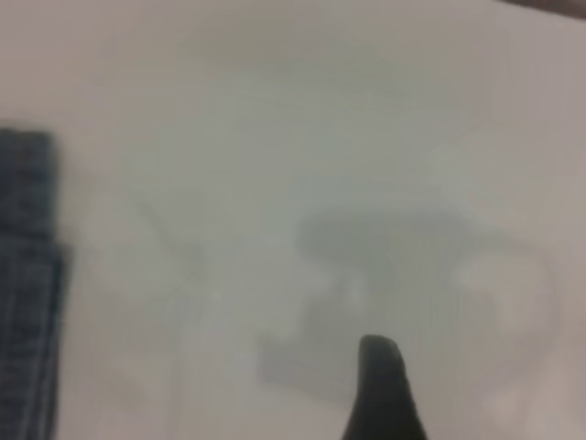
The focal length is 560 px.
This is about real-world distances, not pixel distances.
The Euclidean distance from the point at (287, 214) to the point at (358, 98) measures 9 centimetres.
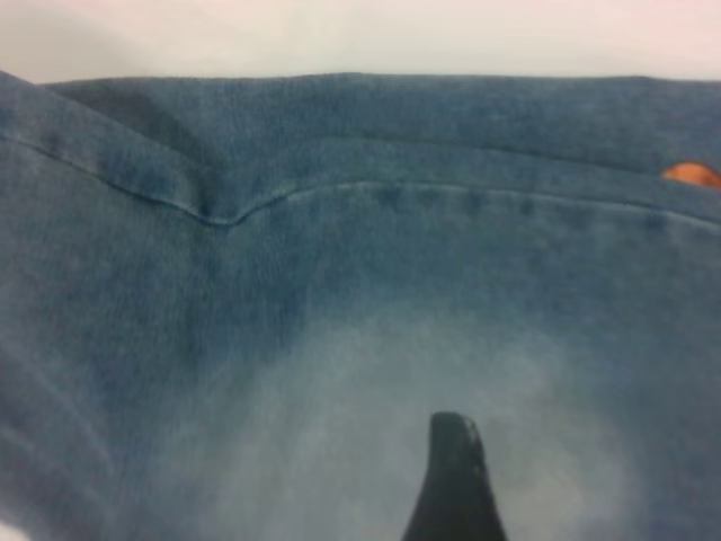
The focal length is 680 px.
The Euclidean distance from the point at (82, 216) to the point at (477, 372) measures 15 centimetres.
